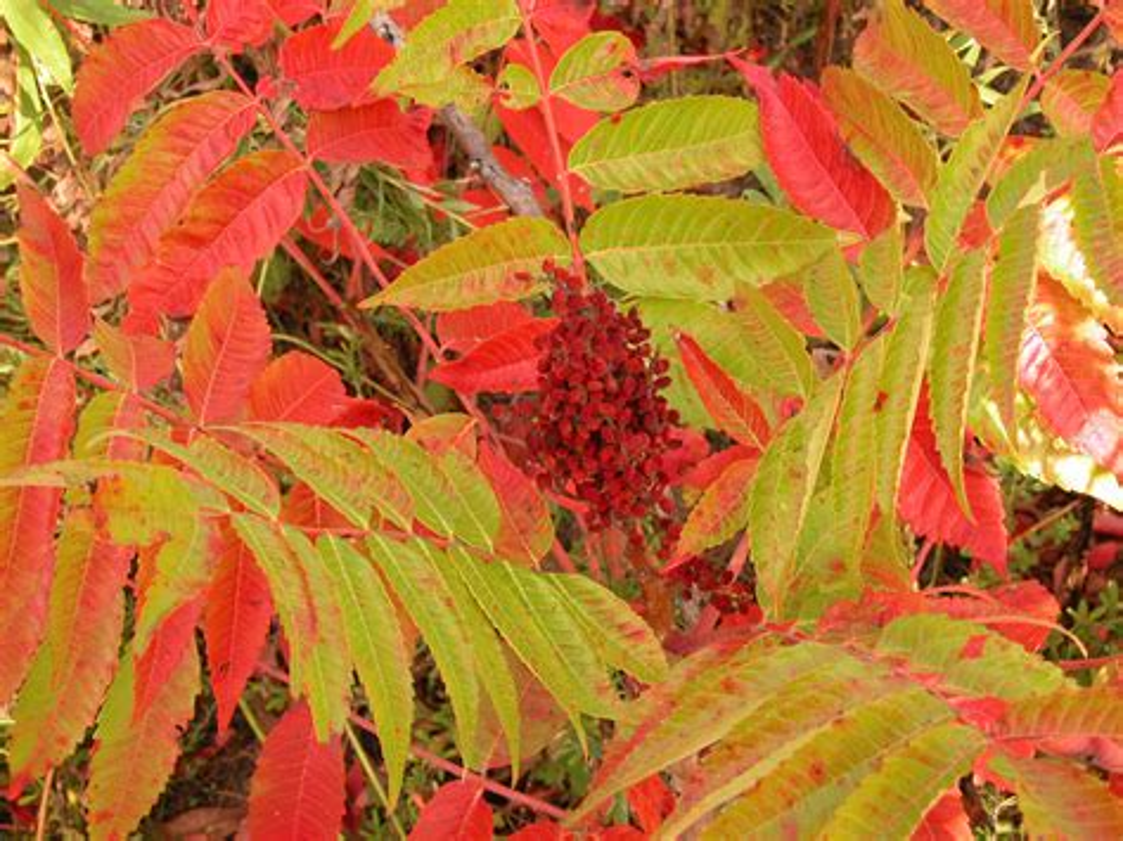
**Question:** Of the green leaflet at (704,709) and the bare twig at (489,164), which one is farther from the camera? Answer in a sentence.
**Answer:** Of the bare twig at (489,164) and the green leaflet at (704,709), the one farther from the camera is the bare twig.

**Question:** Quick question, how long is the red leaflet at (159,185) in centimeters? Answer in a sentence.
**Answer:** The estimated length of the red leaflet at (159,185) is 7.8 cm.

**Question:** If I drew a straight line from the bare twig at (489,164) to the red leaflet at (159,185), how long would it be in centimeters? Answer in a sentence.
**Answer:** The 3D distance between the bare twig at (489,164) and the red leaflet at (159,185) comes to 17.8 cm.

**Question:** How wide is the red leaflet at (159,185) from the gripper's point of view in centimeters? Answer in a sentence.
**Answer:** The span of the red leaflet at (159,185) from edge to edge is 2.4 cm.

